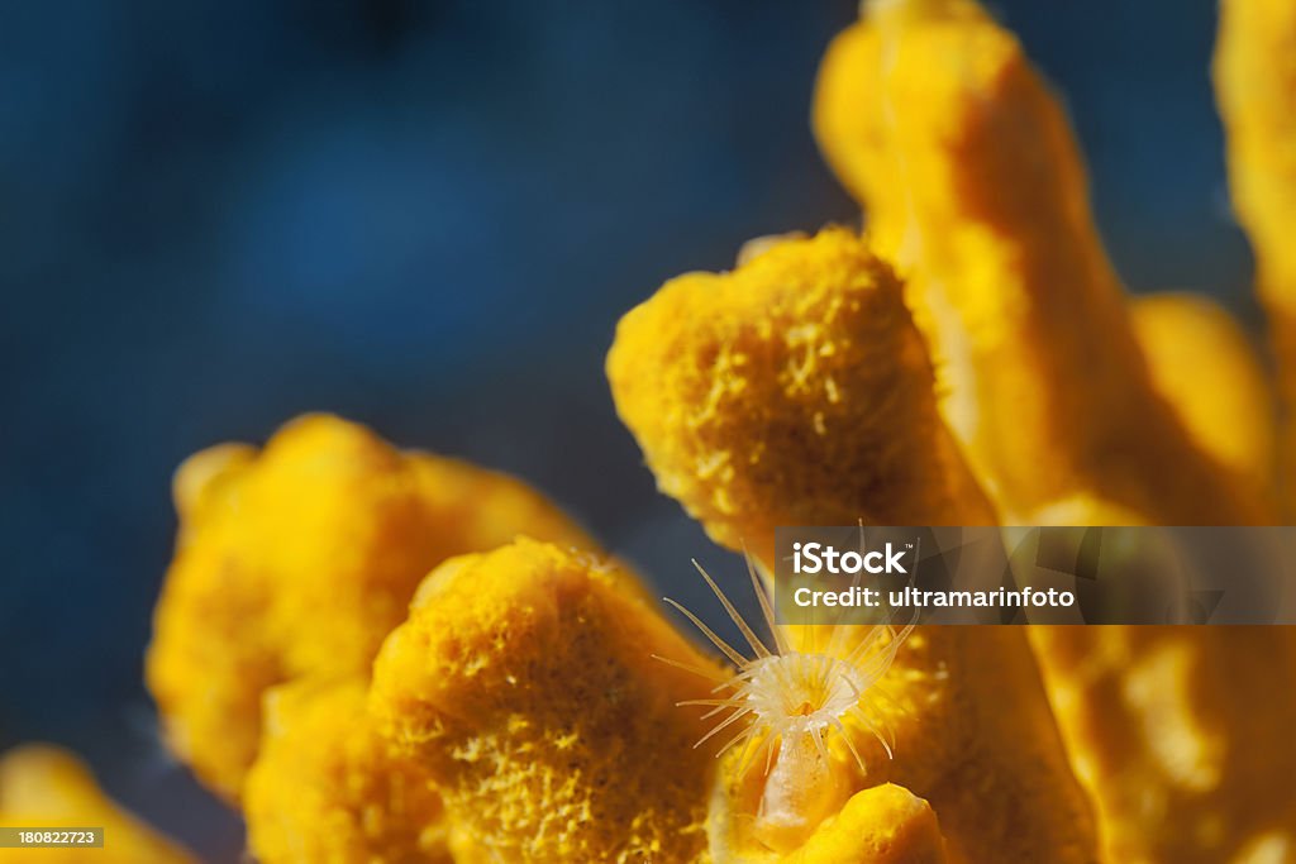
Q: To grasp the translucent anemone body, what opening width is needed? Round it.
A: To fit around the translucent anemone body, the fingers should spread 0.01 m.
